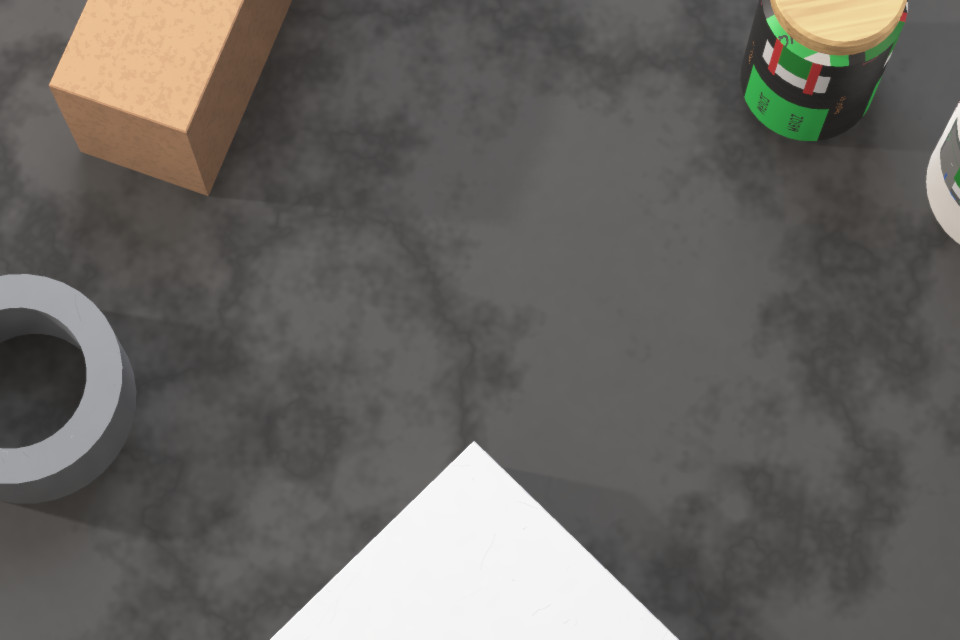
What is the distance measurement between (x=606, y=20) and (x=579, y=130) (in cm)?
6.9

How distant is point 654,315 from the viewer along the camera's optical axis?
1.213 metres

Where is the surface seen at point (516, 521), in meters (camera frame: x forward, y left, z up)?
(1.133, -0.019, -0.103)

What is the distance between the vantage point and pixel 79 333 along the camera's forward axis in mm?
1162

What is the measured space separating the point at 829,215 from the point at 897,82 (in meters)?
0.090

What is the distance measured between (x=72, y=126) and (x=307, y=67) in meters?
0.139

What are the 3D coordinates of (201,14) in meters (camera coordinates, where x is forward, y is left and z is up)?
(1.163, 0.145, 0.160)

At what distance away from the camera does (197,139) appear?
1.170m

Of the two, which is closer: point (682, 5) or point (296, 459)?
point (296, 459)

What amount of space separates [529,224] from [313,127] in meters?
0.134

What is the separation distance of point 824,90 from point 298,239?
0.974 feet

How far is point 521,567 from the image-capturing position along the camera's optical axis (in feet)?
3.695

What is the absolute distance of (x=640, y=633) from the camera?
43.95 inches

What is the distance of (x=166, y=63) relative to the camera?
115.5 cm

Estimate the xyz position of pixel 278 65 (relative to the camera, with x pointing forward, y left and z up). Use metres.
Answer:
(1.257, 0.114, 0.144)

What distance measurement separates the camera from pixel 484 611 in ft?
3.674

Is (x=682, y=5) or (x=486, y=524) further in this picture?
(x=682, y=5)

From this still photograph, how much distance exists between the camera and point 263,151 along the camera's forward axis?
1242 millimetres

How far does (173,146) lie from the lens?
1.172 meters

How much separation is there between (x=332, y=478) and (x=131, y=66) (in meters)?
0.241

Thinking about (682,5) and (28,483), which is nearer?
(28,483)
